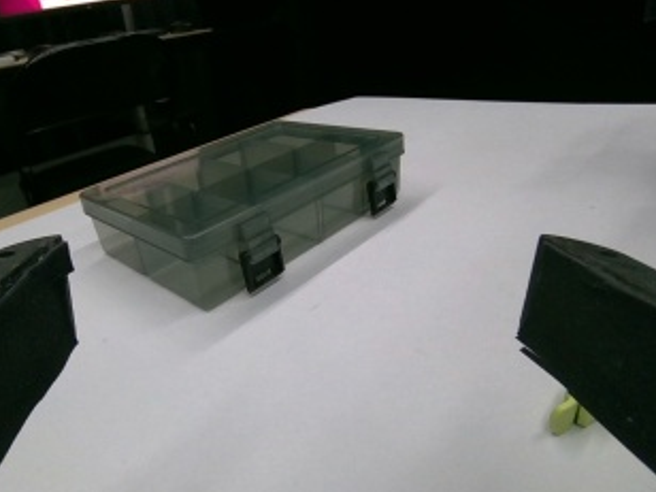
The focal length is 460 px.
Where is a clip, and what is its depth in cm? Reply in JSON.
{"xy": [569, 414], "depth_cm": 15.7}
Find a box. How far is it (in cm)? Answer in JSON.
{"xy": [248, 207], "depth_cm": 25.5}
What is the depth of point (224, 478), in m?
0.162
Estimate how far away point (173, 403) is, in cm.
19.8
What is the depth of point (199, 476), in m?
0.164
